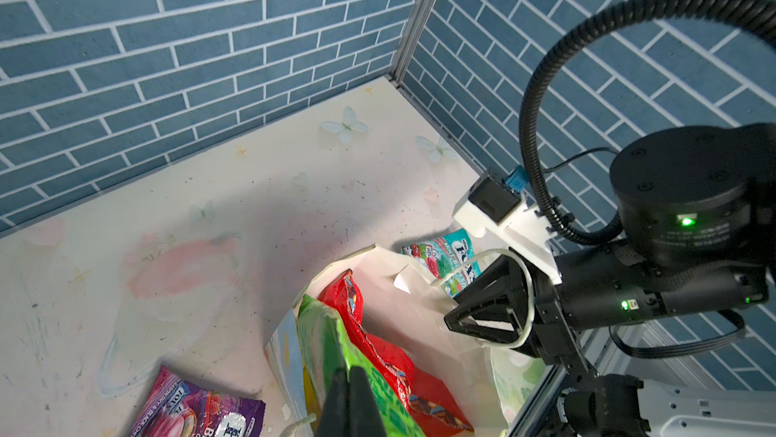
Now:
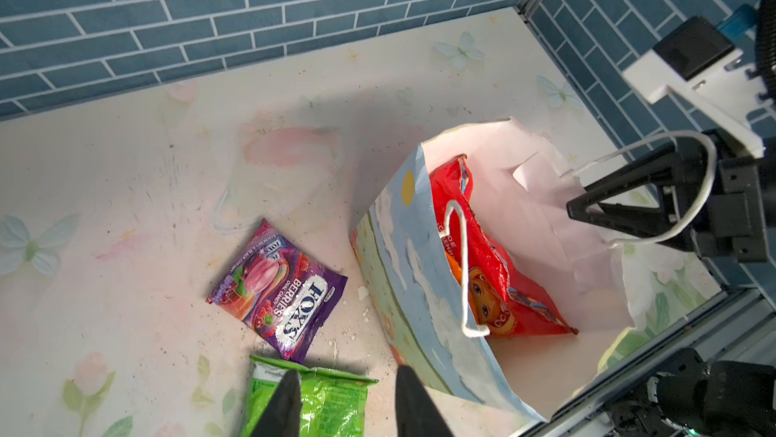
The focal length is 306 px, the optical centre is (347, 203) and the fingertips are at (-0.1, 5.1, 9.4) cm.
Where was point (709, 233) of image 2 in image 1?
[543, 349]
